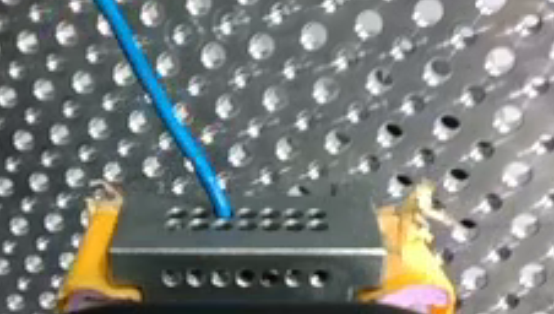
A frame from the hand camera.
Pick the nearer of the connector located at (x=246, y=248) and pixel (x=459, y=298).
connector located at (x=246, y=248)
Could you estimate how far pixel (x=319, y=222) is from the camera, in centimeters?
12.2
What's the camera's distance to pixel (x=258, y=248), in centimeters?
11.4
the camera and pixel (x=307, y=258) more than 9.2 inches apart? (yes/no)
no
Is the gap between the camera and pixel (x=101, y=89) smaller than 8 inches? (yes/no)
no
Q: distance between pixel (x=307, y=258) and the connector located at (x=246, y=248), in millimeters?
10
